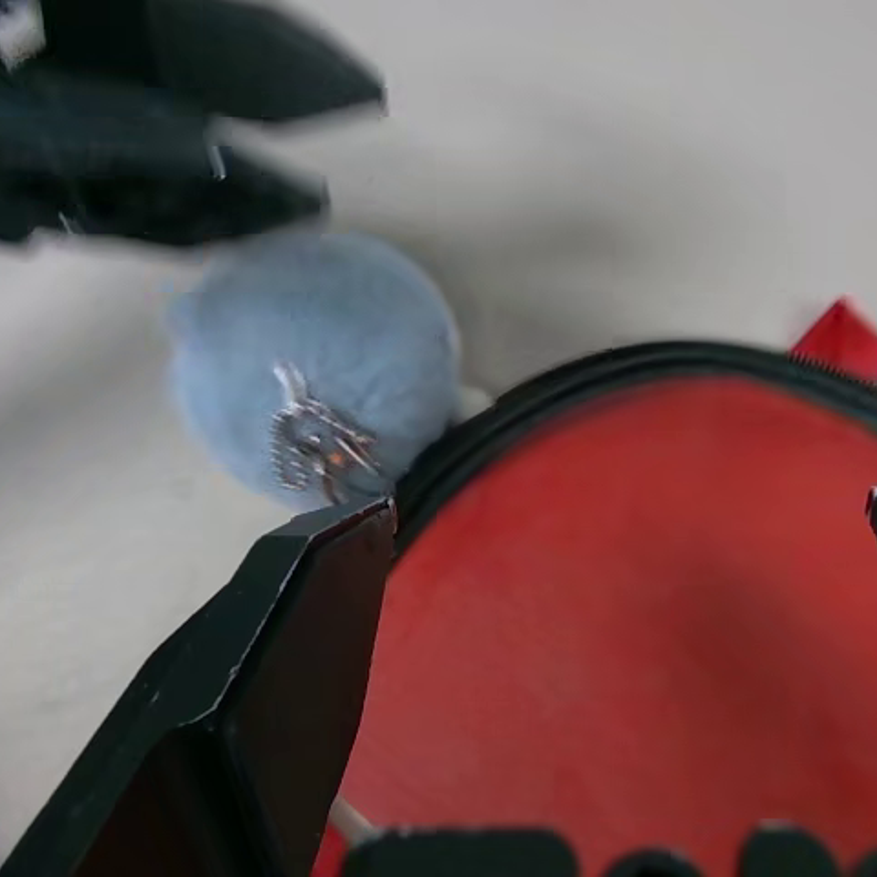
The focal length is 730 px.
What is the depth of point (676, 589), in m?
0.168
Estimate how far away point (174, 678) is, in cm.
6.1
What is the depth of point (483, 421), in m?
0.194
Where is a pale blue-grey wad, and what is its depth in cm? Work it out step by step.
Location: (318, 380)
Opposite edges: (221, 462), (406, 258)
Size in the image = √((406 − 221)² + (462 − 258)²) = 275 px
Physical size ≈ 6.9 cm
Depth = focal length × physical size ÷ size in the image = 730 × 6.9 ÷ 275 = 18.3 cm
